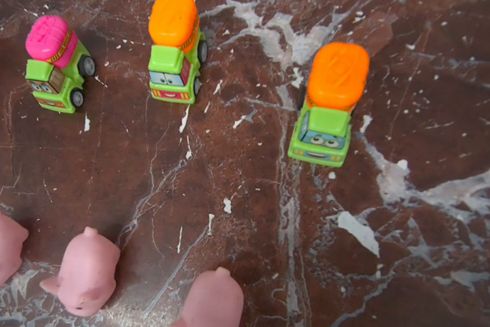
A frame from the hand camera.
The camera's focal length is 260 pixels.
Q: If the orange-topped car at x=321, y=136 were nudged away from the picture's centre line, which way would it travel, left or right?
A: right
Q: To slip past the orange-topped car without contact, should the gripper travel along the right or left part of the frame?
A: left
